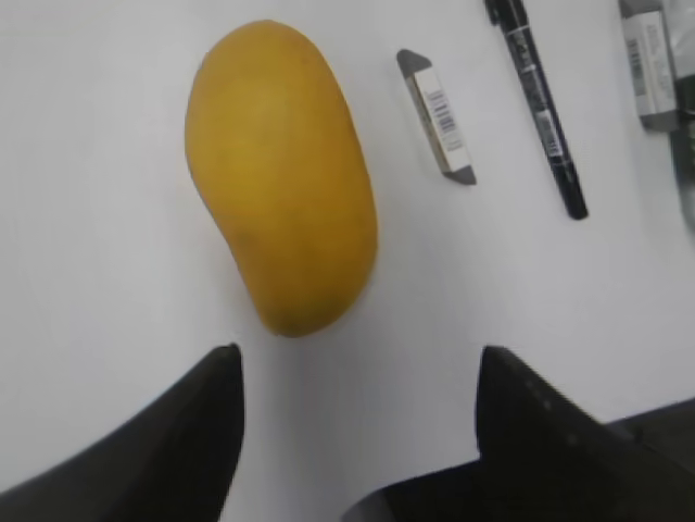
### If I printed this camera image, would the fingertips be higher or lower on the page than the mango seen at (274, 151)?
Lower.

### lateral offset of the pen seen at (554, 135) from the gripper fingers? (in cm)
Right 9.0 cm.

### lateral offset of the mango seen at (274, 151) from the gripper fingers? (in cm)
Left 2.8 cm.

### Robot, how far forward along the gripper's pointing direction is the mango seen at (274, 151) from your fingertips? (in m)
0.081 m.

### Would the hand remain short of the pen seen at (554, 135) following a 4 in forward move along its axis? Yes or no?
Yes.

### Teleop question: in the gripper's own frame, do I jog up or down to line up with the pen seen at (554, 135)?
Up.

